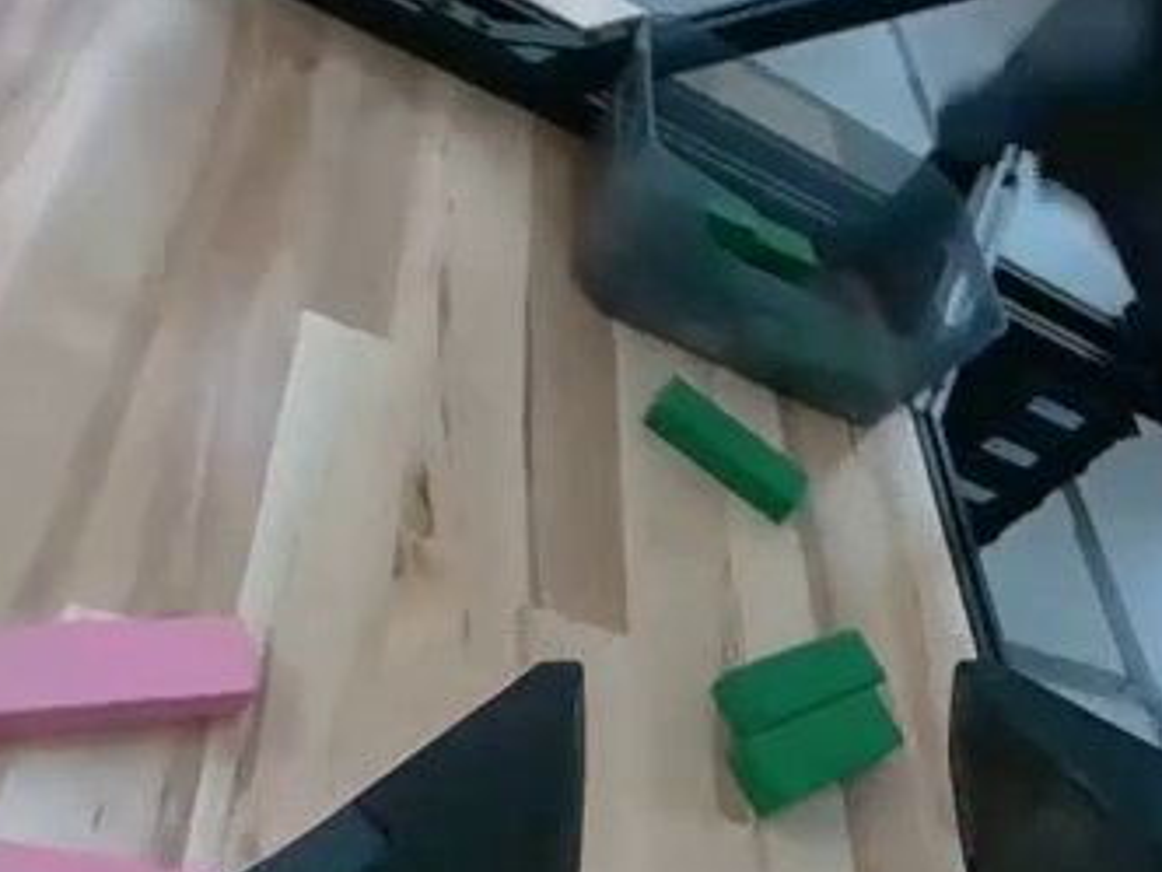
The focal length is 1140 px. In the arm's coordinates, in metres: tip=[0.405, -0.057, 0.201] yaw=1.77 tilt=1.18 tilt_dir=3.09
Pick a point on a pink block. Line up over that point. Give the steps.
Pink block: at (92, 677)
Where the gripper would land: below the picture
Gap right in the picture ≈ -0.064 m
Gap up in the picture ≈ 0.106 m
Picture right, in the arm's axes = (cos(yaw), sin(yaw)) = (cos(1.77), sin(1.77)) = (-0.198, 0.980)
Picture up, in the arm's axes = (-sin(yaw), cos(yaw)) = (-0.980, -0.198)
Move = gap right × picture right + gap up × picture up = -0.064 × (-0.198, 0.980) + 0.106 × (-0.980, -0.198) = (-0.091, -0.084) m
Goal = tip + move = (0.405, -0.057) + (-0.091, -0.084) = (0.314, -0.141) m
Length of the move = √((-0.091)² + (-0.084)²) = 0.124 m
Already lined up (within 0.02 m)? 0.124 ≥ 0.02, so no
